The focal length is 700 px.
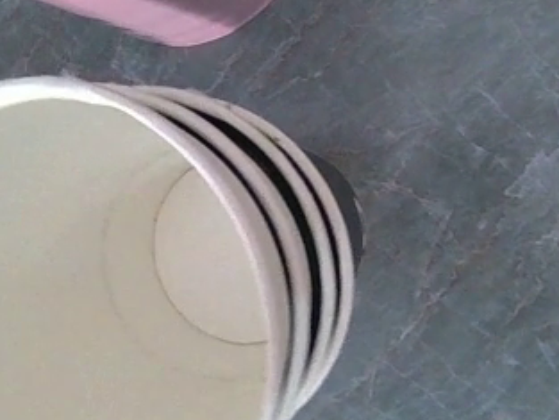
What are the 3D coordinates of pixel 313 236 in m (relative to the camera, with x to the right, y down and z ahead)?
(0.008, 0.006, 0.156)

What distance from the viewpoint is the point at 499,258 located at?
0.257 metres

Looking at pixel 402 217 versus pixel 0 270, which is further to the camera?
pixel 402 217

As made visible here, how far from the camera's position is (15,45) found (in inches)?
12.03

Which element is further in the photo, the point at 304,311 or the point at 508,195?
the point at 508,195

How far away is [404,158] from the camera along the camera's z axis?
26.4 centimetres

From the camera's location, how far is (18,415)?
0.167 meters

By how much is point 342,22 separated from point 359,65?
18mm

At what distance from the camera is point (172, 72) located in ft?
0.941

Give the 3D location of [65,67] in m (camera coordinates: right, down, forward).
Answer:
(-0.091, -0.061, 0.301)

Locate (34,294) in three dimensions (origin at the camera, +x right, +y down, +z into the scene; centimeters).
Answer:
(-6.4, 2.2, 18.2)

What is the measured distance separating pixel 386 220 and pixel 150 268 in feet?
0.298

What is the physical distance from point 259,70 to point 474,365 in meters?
0.141

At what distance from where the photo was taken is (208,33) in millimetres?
272

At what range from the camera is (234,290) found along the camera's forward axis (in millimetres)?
242

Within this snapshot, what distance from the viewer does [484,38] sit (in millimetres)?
253

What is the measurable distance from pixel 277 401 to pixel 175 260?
4.79 inches

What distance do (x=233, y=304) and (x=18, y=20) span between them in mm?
161

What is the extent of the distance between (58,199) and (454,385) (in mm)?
166

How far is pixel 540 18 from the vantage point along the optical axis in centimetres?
24.8

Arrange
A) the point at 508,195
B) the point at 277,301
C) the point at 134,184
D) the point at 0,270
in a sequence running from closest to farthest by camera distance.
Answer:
the point at 277,301, the point at 0,270, the point at 134,184, the point at 508,195

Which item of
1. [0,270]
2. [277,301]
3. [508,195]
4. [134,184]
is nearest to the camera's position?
[277,301]

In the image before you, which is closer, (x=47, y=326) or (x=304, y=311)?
(x=304, y=311)
